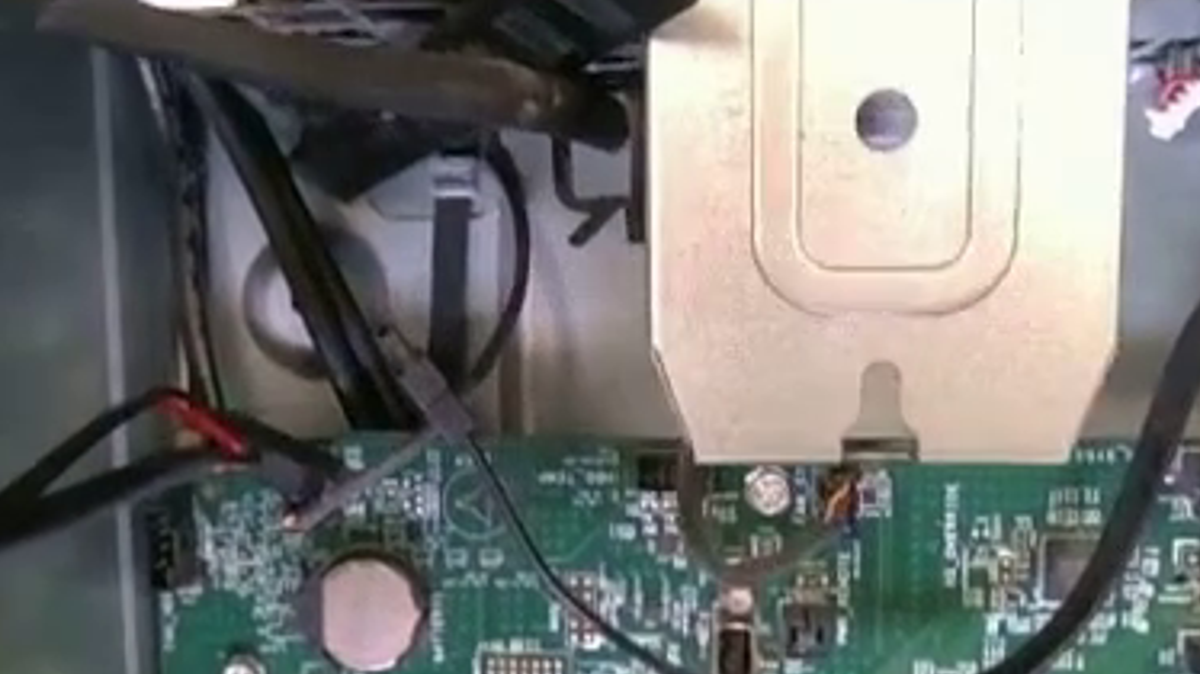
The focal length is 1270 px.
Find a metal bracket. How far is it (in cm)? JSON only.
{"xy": [887, 110], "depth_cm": 13.2}
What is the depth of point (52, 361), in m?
0.203
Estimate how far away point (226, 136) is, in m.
0.222
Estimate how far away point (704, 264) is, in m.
0.134
